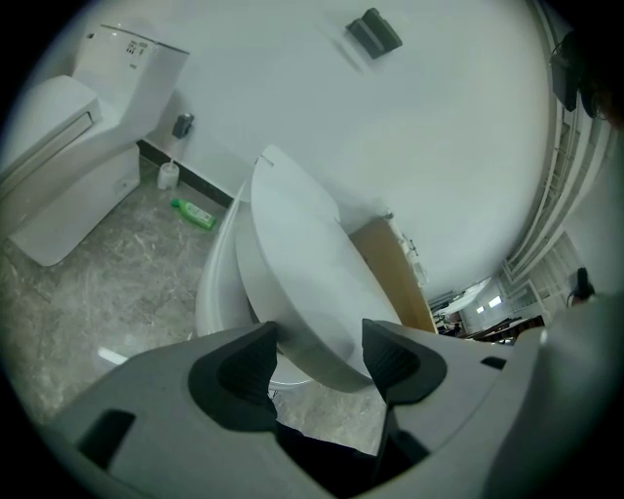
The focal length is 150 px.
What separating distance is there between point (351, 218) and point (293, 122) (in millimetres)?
617

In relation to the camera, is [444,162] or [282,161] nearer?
[282,161]

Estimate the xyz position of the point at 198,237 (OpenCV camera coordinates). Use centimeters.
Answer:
(-55.4, -5.9, 57.7)

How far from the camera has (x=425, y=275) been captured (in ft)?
3.910

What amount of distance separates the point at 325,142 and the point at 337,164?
0.387ft

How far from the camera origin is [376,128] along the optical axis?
508mm

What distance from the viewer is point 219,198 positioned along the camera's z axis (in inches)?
28.19

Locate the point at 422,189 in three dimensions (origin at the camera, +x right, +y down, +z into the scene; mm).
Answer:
(638, -366, 744)

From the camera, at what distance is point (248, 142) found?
528 millimetres

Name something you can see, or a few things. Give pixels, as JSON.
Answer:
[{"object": "bowl", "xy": [216, 292]}]

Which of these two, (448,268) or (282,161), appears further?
(448,268)

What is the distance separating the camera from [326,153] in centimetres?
59.8

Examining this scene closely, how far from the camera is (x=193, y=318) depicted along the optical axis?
428 mm

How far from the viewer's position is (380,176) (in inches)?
27.31

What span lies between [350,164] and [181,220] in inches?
33.21

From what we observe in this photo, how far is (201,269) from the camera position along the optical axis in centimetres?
53.4

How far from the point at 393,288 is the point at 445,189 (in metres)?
0.743

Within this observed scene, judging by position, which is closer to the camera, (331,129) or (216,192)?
(331,129)
